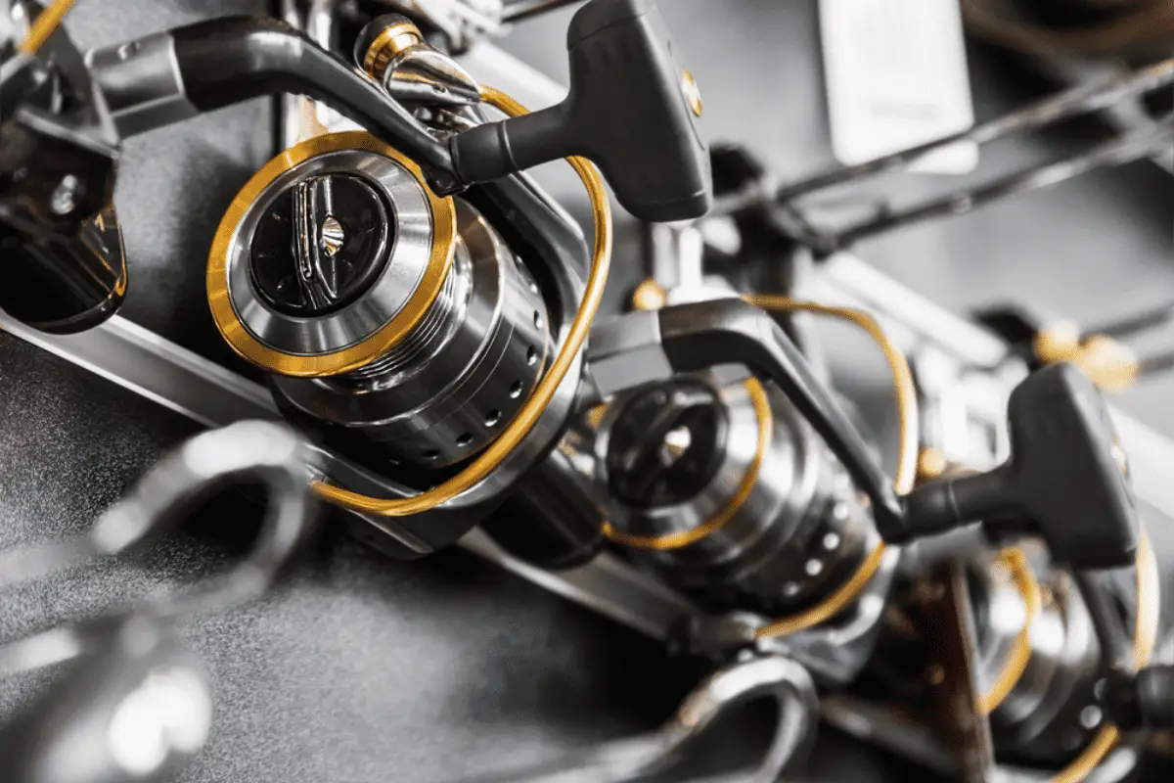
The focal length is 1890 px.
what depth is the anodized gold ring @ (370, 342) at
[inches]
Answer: 12.5
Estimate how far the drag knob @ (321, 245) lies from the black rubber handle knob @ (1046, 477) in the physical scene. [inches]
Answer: 5.8
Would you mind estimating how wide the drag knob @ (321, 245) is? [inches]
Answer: 1.0
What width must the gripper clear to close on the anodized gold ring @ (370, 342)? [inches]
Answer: 1.7
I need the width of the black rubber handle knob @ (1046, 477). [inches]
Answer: 1.4
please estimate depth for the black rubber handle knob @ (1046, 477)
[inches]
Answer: 14.5
